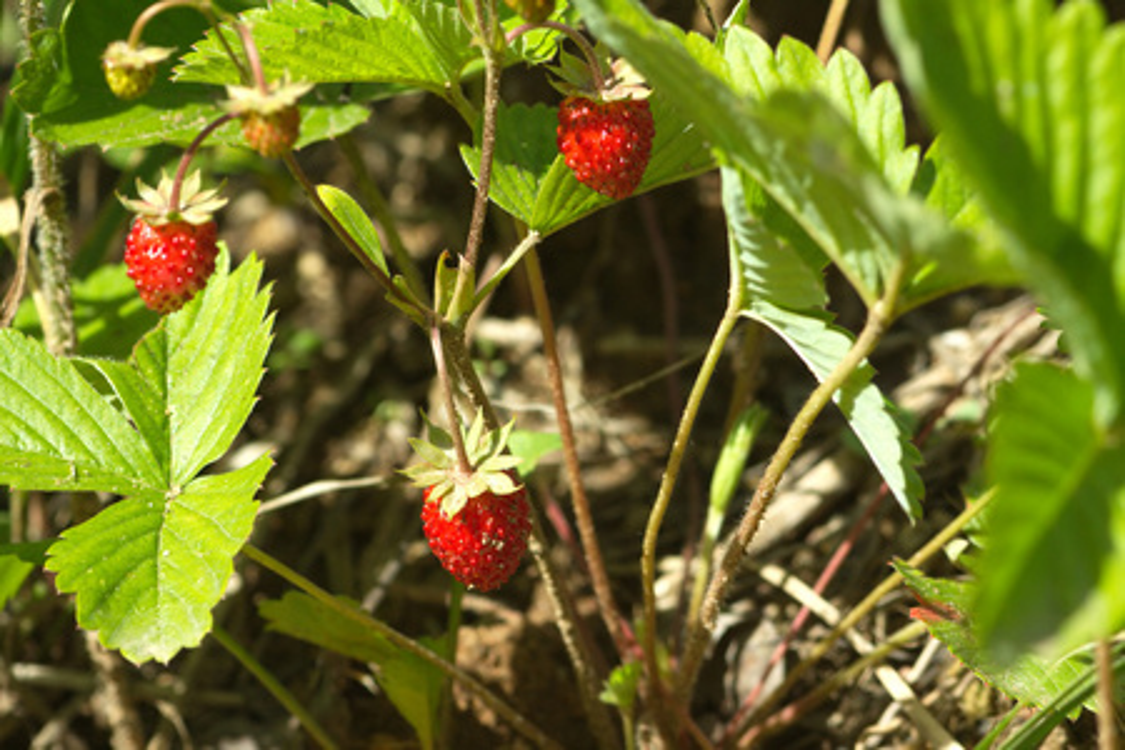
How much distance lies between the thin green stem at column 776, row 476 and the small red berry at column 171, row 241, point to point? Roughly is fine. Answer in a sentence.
The distance separating the thin green stem at column 776, row 476 and the small red berry at column 171, row 241 is roughly 0.07 meters.

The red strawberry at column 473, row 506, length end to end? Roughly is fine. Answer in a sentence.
The maximum extent of the red strawberry at column 473, row 506 is roughly 0.02 meters.

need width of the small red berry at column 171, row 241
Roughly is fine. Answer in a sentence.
To fit around the small red berry at column 171, row 241, the fingers should spread 0.01 meters.

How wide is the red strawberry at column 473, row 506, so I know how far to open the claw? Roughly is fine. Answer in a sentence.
For the red strawberry at column 473, row 506, the width is 0.01 meters.

